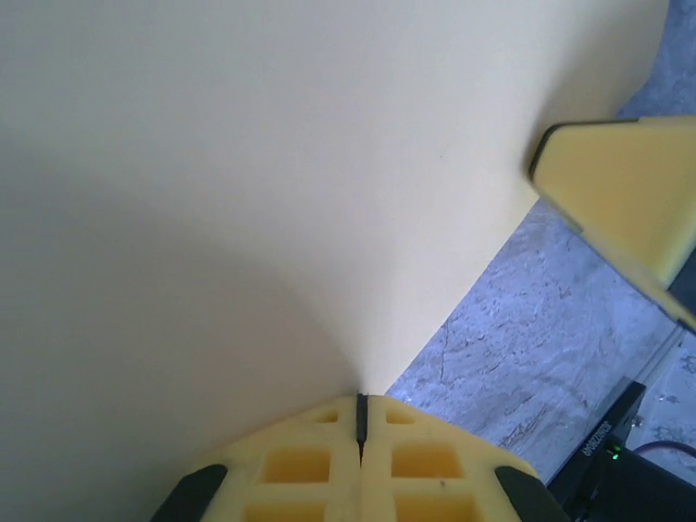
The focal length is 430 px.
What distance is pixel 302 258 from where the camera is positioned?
2.78 inches

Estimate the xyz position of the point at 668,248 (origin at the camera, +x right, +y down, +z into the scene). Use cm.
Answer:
(6.6, -0.3, 8.8)

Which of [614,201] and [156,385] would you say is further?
[614,201]

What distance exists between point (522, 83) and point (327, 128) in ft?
0.185

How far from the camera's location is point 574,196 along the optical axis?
0.332 ft

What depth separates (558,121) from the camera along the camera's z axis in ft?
0.377

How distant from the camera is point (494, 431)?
0.534 ft

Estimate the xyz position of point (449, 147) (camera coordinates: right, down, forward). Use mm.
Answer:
(20, -23, 87)

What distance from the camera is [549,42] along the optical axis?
0.323 feet

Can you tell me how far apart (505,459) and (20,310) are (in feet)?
0.220

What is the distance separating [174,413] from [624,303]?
25.3cm

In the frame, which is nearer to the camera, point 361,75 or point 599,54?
point 361,75

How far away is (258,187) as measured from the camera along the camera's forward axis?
0.061 meters

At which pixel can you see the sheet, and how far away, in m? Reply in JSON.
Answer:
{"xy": [251, 185], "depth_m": 0.060}

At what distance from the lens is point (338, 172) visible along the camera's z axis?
0.230 feet

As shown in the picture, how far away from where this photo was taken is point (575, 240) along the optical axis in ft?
0.506

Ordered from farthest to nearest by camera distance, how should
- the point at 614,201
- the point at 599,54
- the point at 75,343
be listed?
the point at 599,54
the point at 614,201
the point at 75,343

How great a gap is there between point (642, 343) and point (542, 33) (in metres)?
0.312
